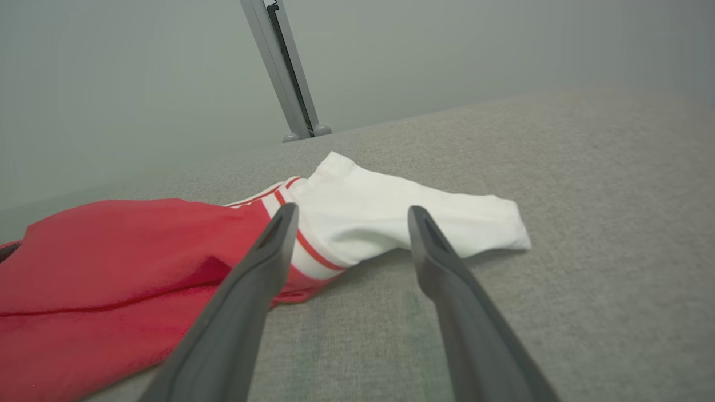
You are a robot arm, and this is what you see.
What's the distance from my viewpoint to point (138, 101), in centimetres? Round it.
Around 56 centimetres
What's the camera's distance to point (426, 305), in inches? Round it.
Around 5 inches
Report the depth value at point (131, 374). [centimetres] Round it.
Around 13 centimetres
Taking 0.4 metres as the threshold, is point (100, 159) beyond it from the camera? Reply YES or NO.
YES
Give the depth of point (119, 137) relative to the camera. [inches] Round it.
Around 24 inches
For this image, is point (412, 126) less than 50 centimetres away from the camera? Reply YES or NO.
YES
